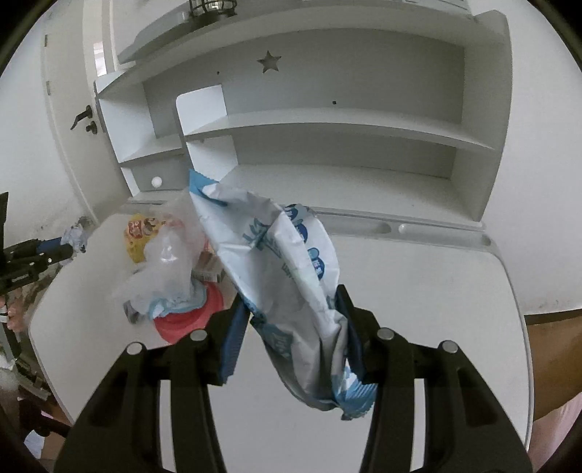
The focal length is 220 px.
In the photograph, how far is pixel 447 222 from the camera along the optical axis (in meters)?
0.237

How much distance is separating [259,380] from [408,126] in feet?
0.969

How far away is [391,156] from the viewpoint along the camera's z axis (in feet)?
1.104

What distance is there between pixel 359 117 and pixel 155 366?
304 mm

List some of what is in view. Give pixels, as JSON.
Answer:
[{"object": "white-and-blue wrapper", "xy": [288, 276]}]

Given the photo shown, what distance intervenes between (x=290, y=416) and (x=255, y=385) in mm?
36

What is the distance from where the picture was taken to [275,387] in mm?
139

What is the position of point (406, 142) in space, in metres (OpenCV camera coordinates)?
(0.192, -0.166, 0.311)

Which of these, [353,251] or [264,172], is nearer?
[353,251]

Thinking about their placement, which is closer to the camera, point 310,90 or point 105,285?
point 105,285

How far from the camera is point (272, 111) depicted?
0.316 m

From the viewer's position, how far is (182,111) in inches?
10.16

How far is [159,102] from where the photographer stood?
36.0cm

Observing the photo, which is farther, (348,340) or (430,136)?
(430,136)

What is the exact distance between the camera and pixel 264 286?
0.101 metres

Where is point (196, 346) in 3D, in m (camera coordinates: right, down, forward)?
(-0.034, 0.037, 0.067)

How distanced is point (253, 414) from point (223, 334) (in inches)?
3.96

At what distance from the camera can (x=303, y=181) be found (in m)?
0.343
